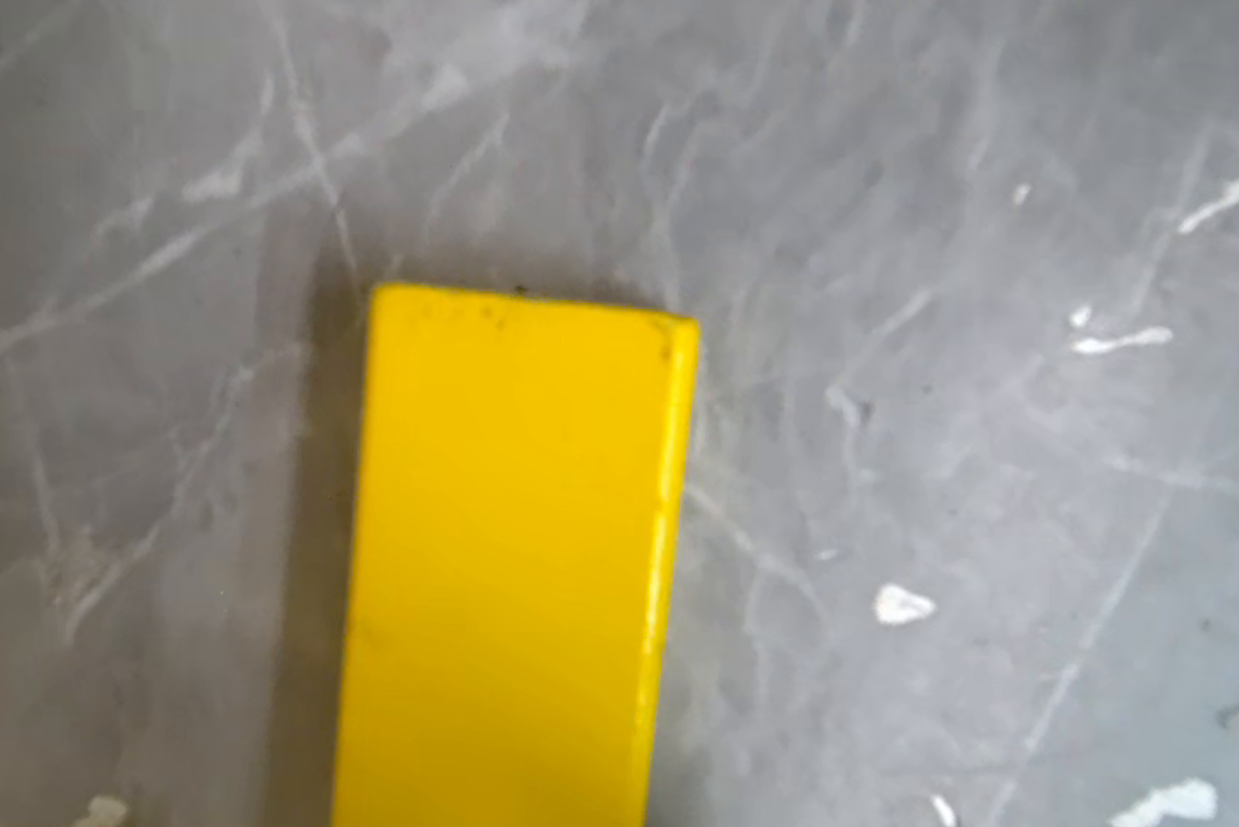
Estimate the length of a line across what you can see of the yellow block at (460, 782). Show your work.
Actual span: about 2.9 cm
Edge pixels: (337, 769), (644, 803)
Span in the image = sqrt((644 - 337)^2 + (803 - 769)^2) = 309 px
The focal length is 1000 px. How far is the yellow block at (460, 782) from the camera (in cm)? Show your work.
Depth = focal length * actual span / span in the image = 1000 * 2.9 / 309 = 9.4 cm
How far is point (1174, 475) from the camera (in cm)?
10.2
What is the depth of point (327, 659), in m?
0.108
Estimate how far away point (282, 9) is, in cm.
10.2
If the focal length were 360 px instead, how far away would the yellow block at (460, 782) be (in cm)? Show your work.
Depth = focal length * actual span / span in the image = 360 * 2.9 / 309 = 3.4 cm
